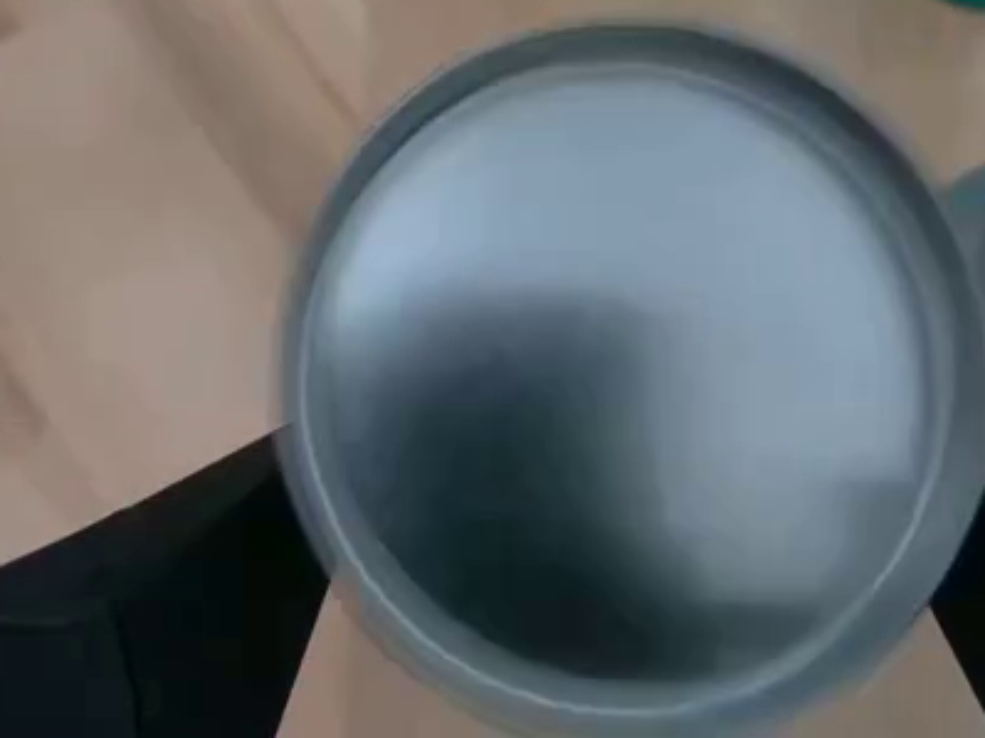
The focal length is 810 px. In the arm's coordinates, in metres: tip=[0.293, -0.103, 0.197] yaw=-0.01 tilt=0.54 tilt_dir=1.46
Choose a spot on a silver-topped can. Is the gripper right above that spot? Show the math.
Silver-topped can: at (633, 356)
Going straight down, the gripper lands at: (633, 437)
Error right in the picture ≈ -0.004 m
Error up in the picture ≈ 0.008 m
Picture right, in the arm's axes = (cos(yaw), sin(yaw)) = (cos(-0.01), sin(-0.01)) = (1.000, -0.010)
Picture up, in the arm's axes = (-sin(yaw), cos(yaw)) = (0.010, 1.000)
Move = error right * picture right + error up * picture up = -0.004 * (1.000, -0.010) + 0.008 * (0.010, 1.000) = (-0.004, 0.008) m
Goal = tip + move = (0.293, -0.103) + (-0.004, 0.008) = (0.289, -0.095) m
Length of the move = sqrt((-0.004)^2 + 0.008^2) = 0.009 m
Lined up (within 0.02 m)? 0.009 < 0.02, so yes
